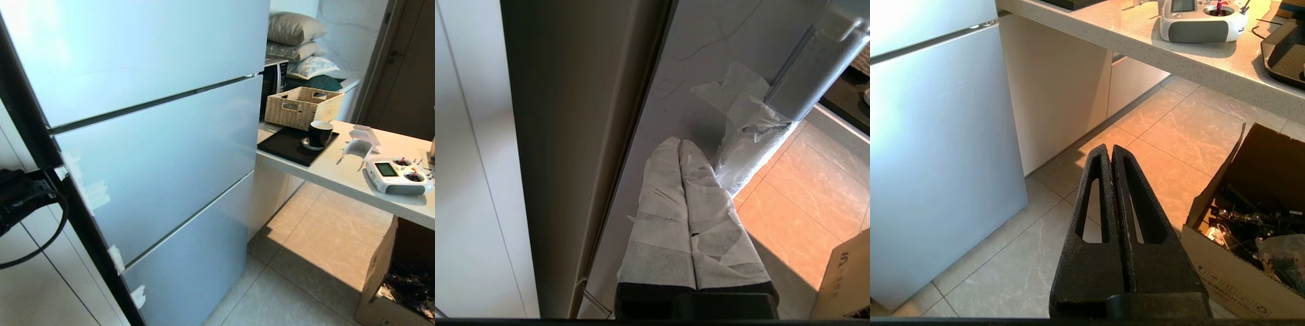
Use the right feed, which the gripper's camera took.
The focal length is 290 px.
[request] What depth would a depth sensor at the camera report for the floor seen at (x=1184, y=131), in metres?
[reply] Approximately 1.559 m
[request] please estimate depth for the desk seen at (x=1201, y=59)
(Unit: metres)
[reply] Approximately 0.499 m
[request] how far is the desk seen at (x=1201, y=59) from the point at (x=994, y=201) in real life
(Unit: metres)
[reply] Approximately 0.815 m
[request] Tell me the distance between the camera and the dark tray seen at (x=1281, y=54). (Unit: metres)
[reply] Approximately 0.505 m
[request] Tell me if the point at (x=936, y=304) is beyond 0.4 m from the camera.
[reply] Yes
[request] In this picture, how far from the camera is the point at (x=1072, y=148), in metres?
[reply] Approximately 1.456 m
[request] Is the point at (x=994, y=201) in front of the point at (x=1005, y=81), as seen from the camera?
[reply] No
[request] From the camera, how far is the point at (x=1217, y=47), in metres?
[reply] Approximately 0.528 m
